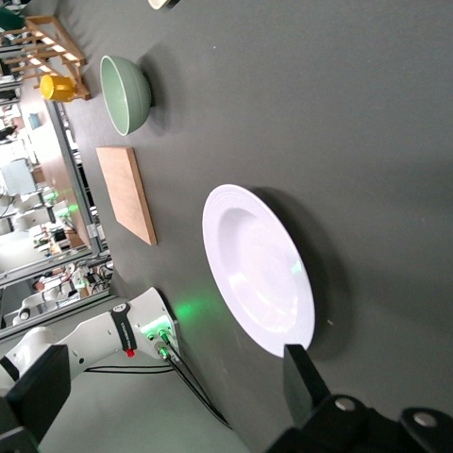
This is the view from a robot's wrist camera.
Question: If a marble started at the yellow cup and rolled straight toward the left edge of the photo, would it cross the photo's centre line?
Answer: no

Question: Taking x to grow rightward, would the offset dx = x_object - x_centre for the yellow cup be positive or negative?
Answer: negative

